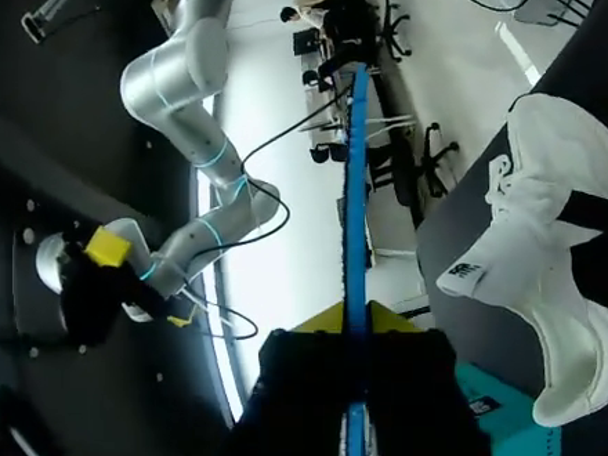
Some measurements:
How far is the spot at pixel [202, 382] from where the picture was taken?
Relative to the camera, the spot at pixel [202, 382] sits at a depth of 3.01 m.
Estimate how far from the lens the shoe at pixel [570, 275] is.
Along the camera's viewing axis, the shoe at pixel [570, 275] is 0.13 m out.
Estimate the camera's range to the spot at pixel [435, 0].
From where the picture was taken, the spot at pixel [435, 0] is about 1.50 m away.
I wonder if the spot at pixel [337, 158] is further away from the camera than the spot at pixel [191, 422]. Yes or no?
no
